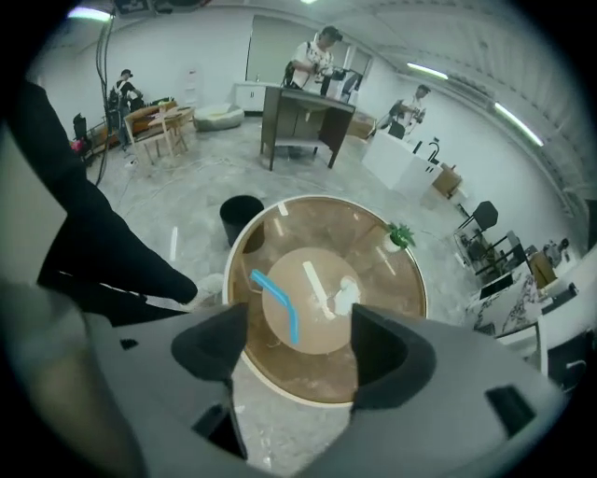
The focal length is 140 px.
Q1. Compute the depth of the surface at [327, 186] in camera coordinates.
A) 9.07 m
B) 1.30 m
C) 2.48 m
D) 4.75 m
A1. B)

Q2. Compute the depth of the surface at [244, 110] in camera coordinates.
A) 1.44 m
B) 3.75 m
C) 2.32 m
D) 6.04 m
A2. C)

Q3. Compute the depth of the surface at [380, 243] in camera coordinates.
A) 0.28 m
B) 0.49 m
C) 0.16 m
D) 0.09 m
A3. B)

